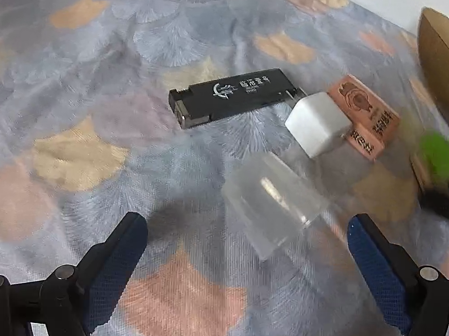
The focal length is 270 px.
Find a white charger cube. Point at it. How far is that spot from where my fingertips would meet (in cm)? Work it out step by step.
Where the fingertips would meet: pixel (243, 212), depth ≈ 13.1 cm
White charger cube: pixel (318, 125), depth ≈ 14.9 cm
Ahead = object depth − fingertip depth = 14.9 − 13.1 = 1.8 cm
Right of the fingertips ≈ 4.2 cm
Down from the fingertips ≈ -4.3 cm
Straight-line distance = √(ahead² + right² + down²) = √(1.8² + 4.2² + (-4.3)²) = 6.3 cm
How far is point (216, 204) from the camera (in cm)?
13.2
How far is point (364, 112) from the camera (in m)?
0.17
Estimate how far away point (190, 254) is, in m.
0.12
